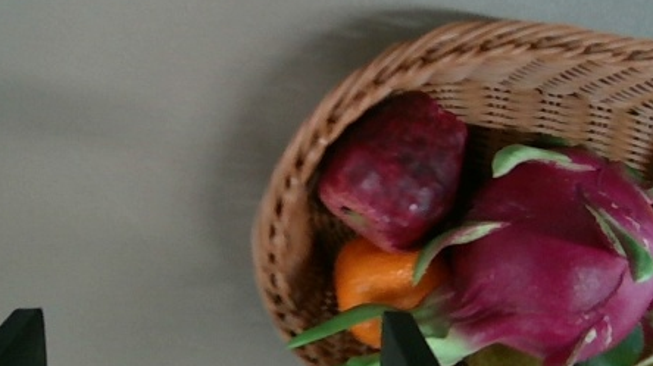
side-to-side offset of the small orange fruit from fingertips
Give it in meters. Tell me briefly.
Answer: Looks like 0.077 metres to the right.
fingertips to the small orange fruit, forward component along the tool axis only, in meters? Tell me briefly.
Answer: Approximately 0.147 metres.
